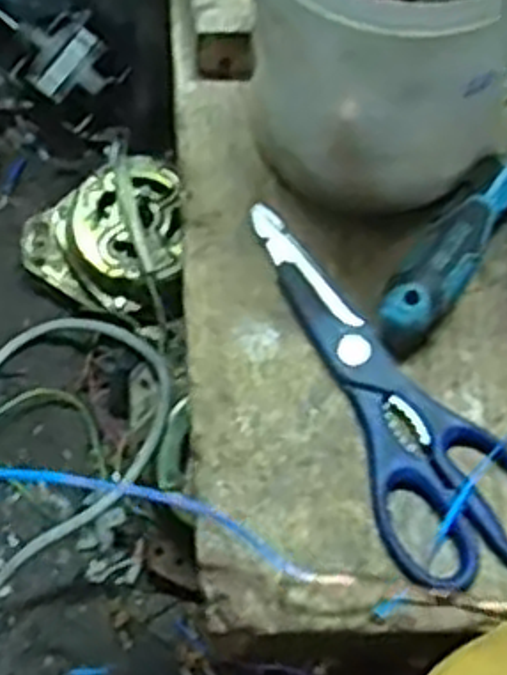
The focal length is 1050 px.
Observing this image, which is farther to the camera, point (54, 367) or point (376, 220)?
point (54, 367)

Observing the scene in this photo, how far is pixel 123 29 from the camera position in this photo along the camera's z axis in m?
0.83

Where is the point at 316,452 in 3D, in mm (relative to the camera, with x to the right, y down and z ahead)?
(28, 54, 514)

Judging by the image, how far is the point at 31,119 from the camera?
36.04 inches

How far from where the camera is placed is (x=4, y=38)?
0.86 meters

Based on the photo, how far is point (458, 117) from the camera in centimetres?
48.2

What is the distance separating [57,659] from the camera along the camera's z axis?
28.33 inches

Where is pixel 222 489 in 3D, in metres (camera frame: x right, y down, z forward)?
(-0.016, 0.071, 0.505)

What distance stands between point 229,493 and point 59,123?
49.3 cm

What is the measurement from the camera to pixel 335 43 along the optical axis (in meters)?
0.43

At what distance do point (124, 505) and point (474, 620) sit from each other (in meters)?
0.36

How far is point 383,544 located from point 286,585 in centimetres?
4.7

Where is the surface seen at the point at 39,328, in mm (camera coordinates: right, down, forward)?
(-173, -7, 840)

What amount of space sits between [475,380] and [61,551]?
1.256 ft

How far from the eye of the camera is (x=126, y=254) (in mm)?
805

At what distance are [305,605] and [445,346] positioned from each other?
144 mm

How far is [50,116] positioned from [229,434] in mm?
477

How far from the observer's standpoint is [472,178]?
556mm

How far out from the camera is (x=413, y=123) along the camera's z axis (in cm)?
47.1
